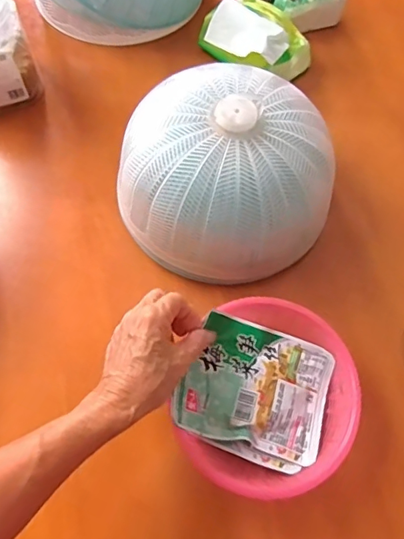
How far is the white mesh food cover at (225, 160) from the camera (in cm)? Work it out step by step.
Edges: (225, 62), (225, 285)
Physical size: about 24.2 cm
Apparent size = 285 - 62 = 223 px
Focal length: about 500 px
Distance from the camera = focal length * physical size / apparent size = 500 * 24.2 / 223 = 54.3 cm
